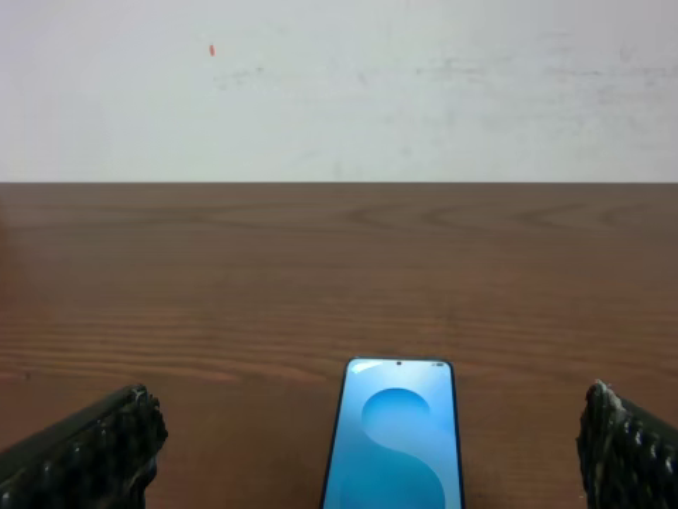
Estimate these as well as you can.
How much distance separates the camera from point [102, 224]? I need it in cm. approx. 54.6 cm
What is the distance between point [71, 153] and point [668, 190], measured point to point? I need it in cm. approx. 79.0 cm
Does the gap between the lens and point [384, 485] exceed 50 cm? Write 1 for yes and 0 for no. 0
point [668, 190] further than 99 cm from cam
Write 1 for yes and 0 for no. 0
